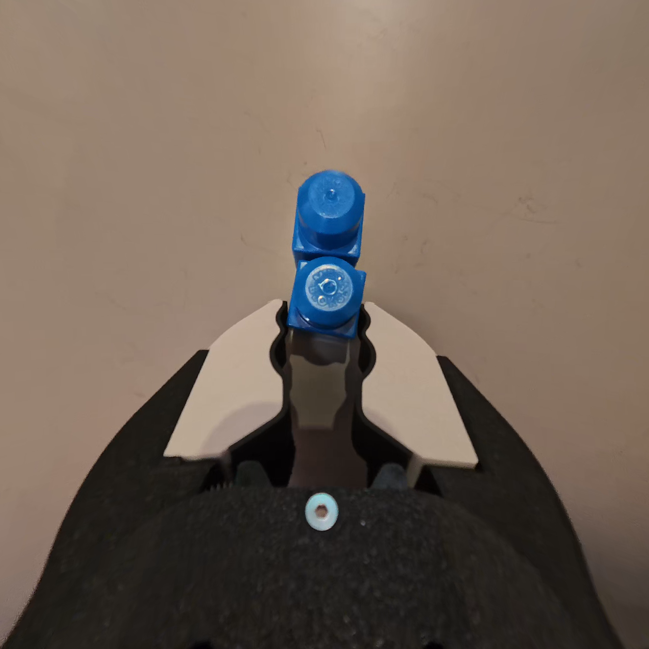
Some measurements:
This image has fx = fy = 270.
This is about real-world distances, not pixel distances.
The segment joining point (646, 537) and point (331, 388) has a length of 19cm.
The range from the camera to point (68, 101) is 17cm.
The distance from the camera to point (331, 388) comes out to 15cm.
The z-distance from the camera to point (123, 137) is 17cm.
